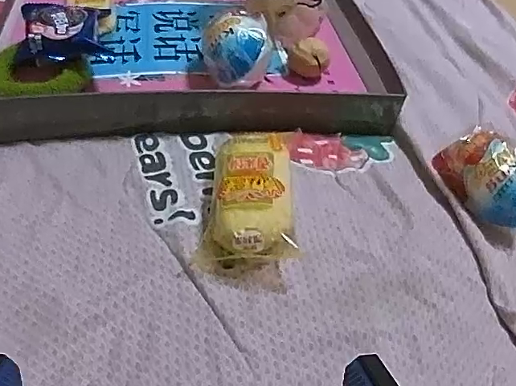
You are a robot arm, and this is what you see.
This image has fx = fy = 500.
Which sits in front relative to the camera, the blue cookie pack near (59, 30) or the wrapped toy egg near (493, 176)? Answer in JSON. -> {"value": "wrapped toy egg"}
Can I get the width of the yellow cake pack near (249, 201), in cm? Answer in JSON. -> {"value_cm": 4.1}
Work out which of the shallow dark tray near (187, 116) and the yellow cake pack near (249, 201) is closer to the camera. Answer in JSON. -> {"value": "yellow cake pack"}
